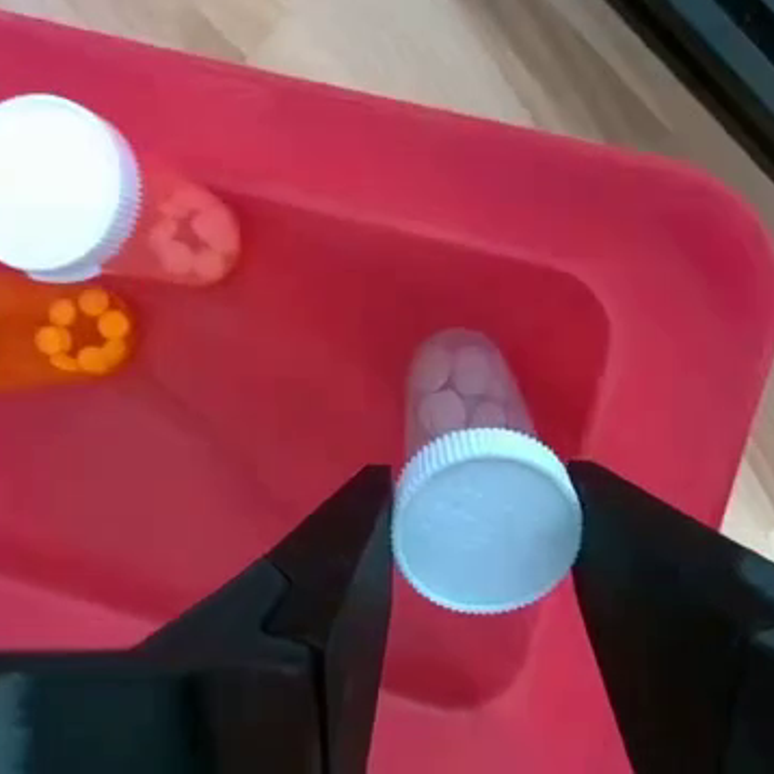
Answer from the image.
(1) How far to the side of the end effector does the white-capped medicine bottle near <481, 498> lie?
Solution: 0.3 cm to the left
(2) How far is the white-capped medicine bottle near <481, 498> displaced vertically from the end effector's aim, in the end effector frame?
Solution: 0.8 cm up
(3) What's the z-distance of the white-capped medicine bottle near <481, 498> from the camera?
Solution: 9.4 cm
